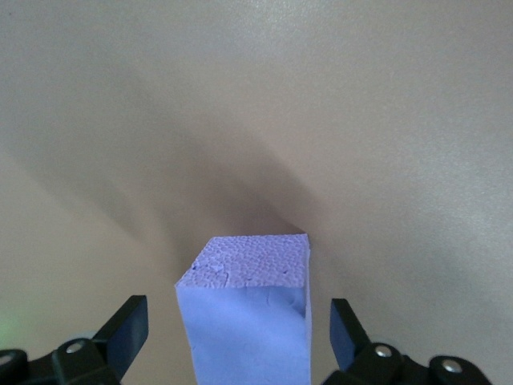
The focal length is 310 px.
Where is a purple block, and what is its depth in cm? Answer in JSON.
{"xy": [243, 293], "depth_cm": 12.8}
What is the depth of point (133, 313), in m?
0.134
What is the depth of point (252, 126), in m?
0.174
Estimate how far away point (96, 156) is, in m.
0.195
